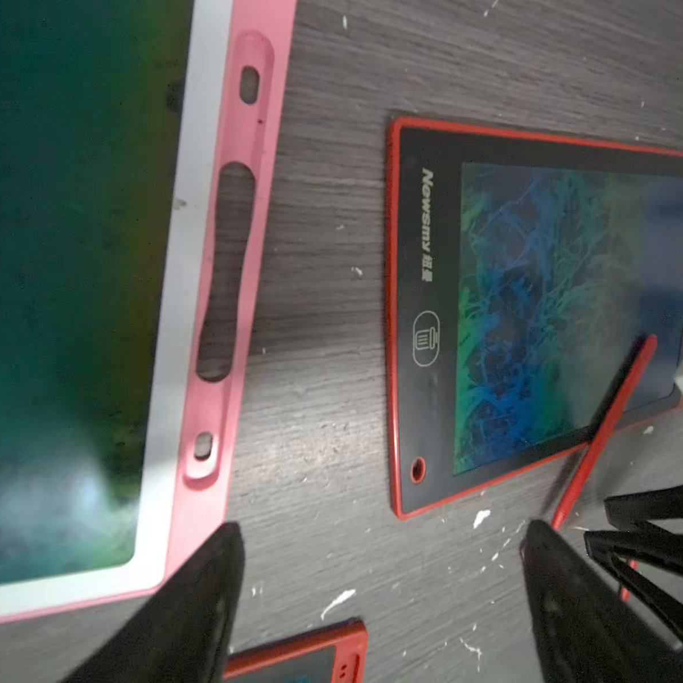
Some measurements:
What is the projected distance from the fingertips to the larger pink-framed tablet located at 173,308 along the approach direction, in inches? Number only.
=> 1.3
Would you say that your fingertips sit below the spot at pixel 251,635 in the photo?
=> no
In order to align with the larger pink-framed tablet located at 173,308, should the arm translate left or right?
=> left
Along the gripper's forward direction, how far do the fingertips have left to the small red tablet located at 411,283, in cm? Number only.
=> 6.8
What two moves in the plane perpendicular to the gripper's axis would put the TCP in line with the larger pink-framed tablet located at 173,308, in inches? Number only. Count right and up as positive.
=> (-2.1, 1.8)
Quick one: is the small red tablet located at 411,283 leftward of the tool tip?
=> no
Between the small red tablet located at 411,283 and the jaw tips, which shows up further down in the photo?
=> the jaw tips
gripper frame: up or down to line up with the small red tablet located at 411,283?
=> up
